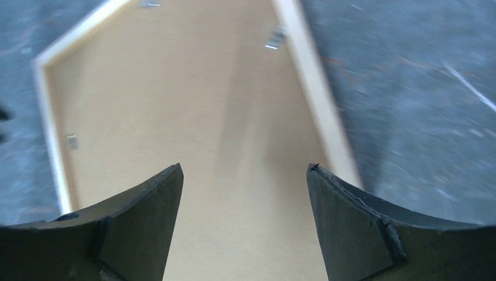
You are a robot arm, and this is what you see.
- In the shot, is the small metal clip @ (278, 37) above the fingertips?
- Yes.
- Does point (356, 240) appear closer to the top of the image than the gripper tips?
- No.
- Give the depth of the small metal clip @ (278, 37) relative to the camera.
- 22.0 cm.
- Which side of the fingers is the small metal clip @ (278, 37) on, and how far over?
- Right by 2.9 cm.
